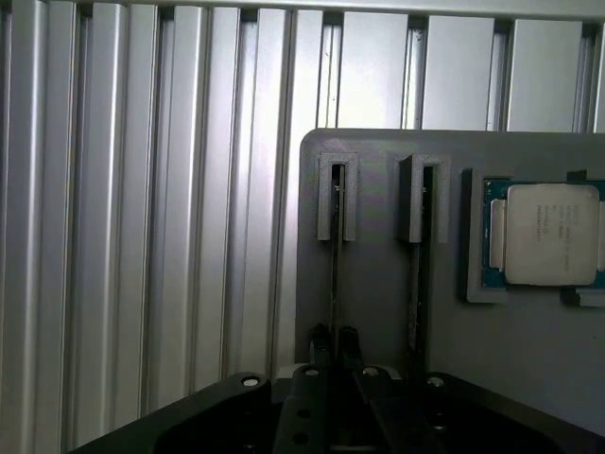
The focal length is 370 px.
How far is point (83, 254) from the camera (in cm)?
18.2
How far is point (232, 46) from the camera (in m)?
0.178
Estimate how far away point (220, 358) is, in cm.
18.1
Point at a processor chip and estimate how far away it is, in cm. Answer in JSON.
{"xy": [551, 229], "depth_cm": 15.0}
